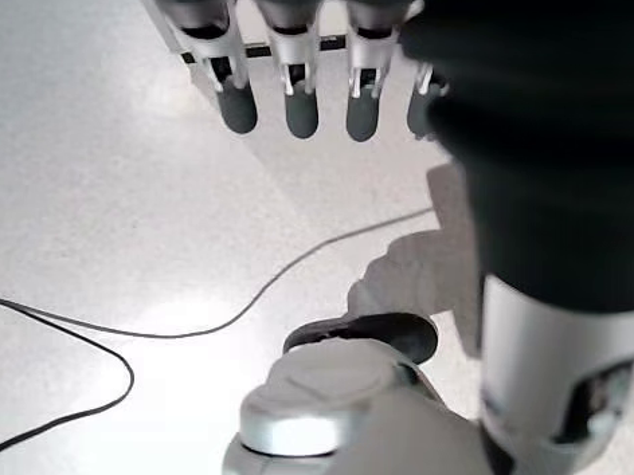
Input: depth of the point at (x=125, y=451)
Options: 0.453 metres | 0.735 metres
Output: 0.453 metres
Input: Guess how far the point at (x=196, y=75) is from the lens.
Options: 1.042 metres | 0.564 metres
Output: 0.564 metres
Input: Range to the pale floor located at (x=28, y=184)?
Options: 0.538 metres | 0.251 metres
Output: 0.538 metres
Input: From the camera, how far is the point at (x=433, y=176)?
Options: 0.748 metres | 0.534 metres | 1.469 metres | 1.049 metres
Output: 0.534 metres
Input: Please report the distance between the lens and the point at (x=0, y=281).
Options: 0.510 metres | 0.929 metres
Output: 0.510 metres
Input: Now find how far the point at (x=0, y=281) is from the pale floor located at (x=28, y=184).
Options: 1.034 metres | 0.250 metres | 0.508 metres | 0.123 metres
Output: 0.123 metres
